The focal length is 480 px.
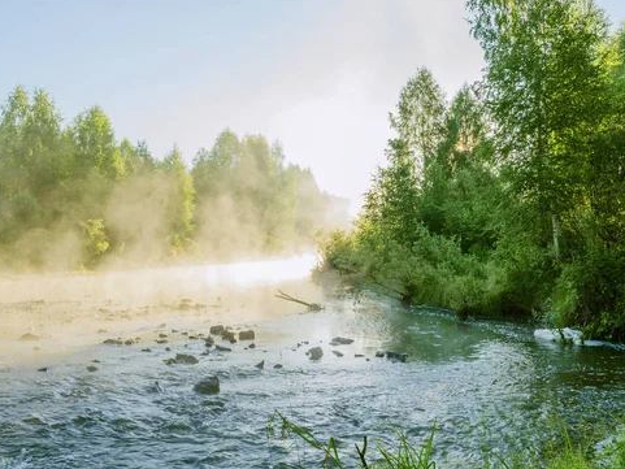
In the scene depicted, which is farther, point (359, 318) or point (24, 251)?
point (24, 251)

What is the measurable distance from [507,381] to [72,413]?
766cm

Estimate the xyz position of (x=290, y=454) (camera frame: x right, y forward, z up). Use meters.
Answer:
(-0.27, 6.04, -2.75)

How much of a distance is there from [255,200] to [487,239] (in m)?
49.7

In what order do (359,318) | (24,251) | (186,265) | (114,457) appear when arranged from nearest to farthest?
(114,457) < (359,318) < (24,251) < (186,265)

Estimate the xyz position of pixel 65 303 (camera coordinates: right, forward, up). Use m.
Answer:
(-11.16, 22.46, -3.13)

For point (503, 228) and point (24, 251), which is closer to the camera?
point (503, 228)

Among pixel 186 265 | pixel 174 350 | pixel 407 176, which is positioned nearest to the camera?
pixel 174 350

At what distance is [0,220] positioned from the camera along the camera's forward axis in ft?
137

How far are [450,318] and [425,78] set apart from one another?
107ft

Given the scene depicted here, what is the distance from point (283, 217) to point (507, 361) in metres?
67.8

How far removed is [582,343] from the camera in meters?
12.6

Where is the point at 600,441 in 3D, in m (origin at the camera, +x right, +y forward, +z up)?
(3.60, 5.79, -2.58)

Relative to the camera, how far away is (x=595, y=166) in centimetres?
1542

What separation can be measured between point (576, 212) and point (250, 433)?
12.9 meters

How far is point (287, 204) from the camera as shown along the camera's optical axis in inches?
3046

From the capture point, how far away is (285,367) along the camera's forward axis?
10.9 metres

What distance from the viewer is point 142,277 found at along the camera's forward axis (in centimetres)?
3939

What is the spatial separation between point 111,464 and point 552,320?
12853 millimetres

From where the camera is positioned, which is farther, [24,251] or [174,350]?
[24,251]

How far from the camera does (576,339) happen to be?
42.1ft

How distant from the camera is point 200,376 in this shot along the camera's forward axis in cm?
993

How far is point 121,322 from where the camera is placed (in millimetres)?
17123
